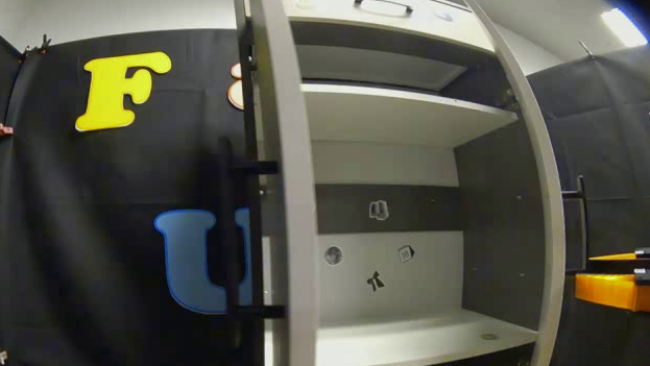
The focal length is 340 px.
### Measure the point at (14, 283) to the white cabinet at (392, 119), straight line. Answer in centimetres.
I'd say 103.5 centimetres.

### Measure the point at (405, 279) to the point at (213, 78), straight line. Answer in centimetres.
I'd say 83.4 centimetres.

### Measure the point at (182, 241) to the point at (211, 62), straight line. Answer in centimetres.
I'd say 65.2 centimetres.

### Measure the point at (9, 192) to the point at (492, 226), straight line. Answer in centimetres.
I'd say 123.1 centimetres.

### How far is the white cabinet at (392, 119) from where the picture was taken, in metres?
The white cabinet at (392, 119) sits about 0.640 metres away.

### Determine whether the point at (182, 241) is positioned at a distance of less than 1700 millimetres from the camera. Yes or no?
yes

